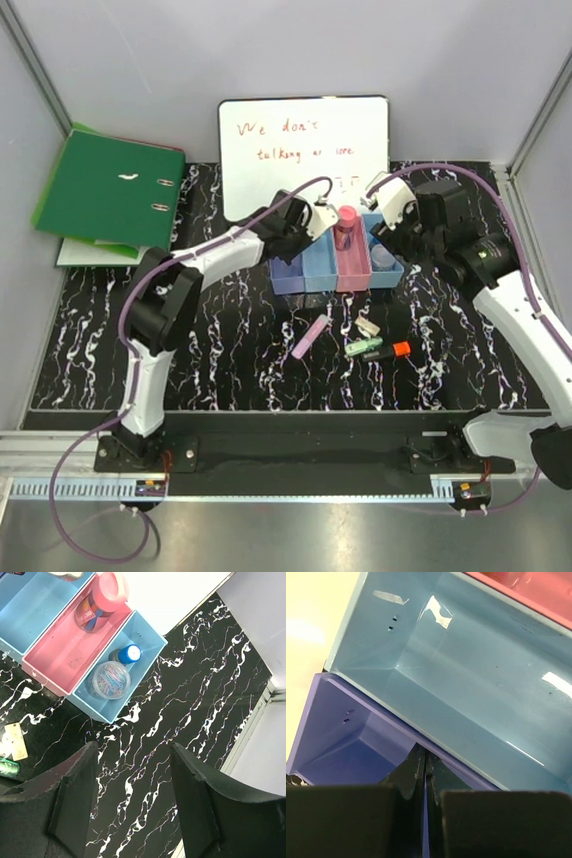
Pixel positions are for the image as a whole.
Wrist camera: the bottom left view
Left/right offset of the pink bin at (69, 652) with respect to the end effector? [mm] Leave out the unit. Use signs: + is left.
105

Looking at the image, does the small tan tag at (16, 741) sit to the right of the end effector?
No

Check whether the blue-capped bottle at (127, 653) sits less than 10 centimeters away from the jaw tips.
No

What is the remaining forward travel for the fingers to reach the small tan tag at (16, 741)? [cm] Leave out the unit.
11.4

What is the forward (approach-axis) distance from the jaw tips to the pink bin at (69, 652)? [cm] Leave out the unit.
24.8

